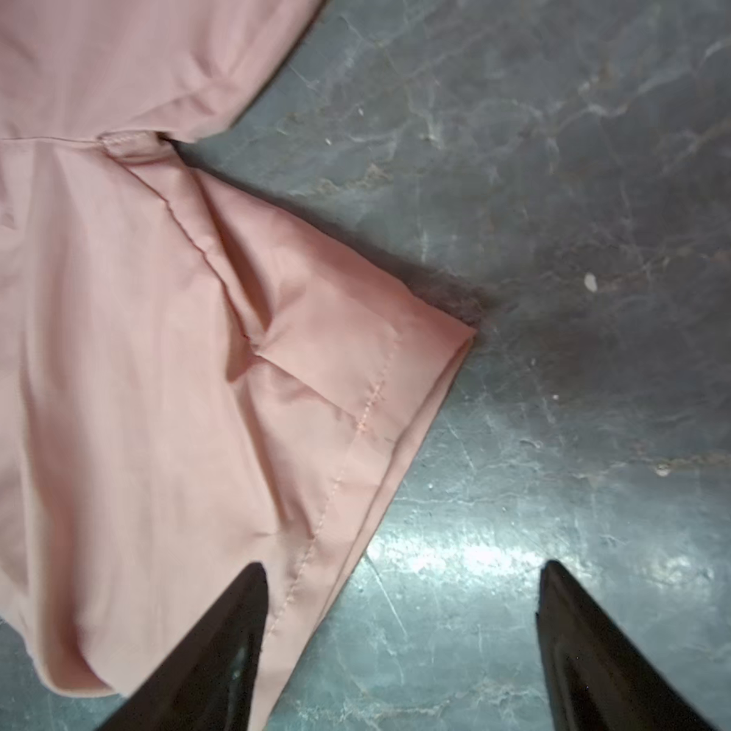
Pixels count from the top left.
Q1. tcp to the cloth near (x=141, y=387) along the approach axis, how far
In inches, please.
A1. 4.6 inches

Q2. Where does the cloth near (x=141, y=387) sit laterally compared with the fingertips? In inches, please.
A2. 4.9 inches to the left

